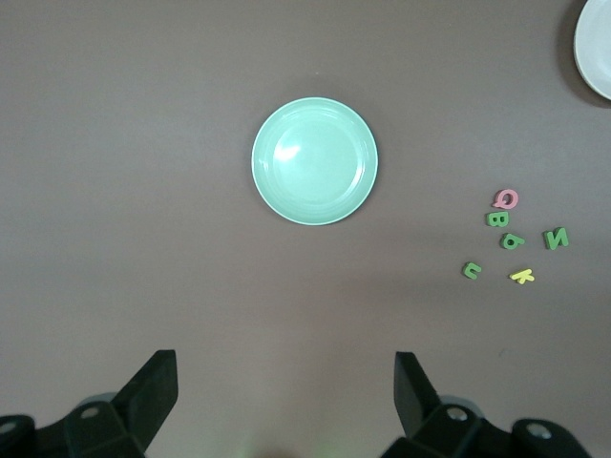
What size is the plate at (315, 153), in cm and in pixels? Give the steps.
True size ≈ 20.0 cm
Edges: (315, 97), (315, 224)
Apparent size = 224 − 97 = 127 px
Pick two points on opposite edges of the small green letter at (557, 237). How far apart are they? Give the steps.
True size ≈ 3.7 cm
Edges: (545, 241), (567, 235)
Apparent size = √((567 − 545)² + (241 − 235)²) = 23 px
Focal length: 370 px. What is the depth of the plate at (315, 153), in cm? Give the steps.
Distance from the camera = focal length × true size / apparent size = 370 × 20.0 / 127 = 58.3 cm
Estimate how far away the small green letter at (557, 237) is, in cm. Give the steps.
Distance from the camera = focal length × true size / apparent size = 370 × 3.7 / 23 = 59.5 cm
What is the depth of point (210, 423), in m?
0.687
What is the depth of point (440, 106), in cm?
59.0
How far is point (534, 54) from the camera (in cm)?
57.3
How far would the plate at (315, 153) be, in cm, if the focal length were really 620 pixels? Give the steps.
Distance from the camera = focal length × true size / apparent size = 620 × 20.0 / 127 = 97.6 cm
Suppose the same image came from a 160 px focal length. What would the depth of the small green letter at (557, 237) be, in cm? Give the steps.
Distance from the camera = focal length × true size / apparent size = 160 × 3.7 / 23 = 25.7 cm
